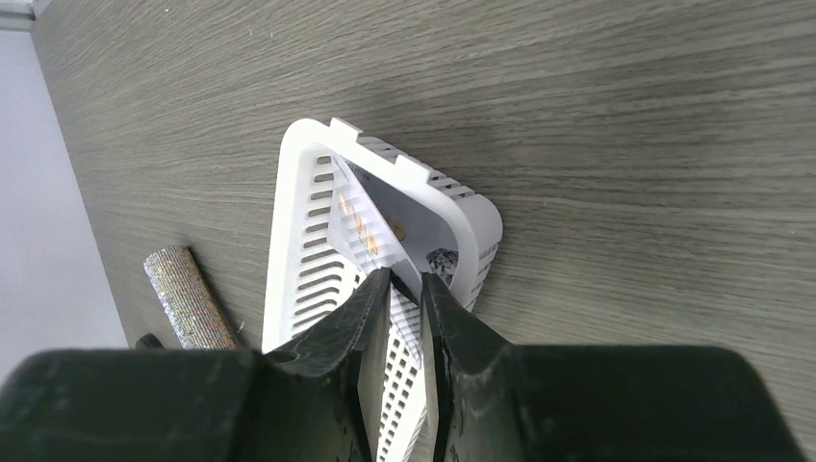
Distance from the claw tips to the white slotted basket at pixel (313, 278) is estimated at 101 mm.
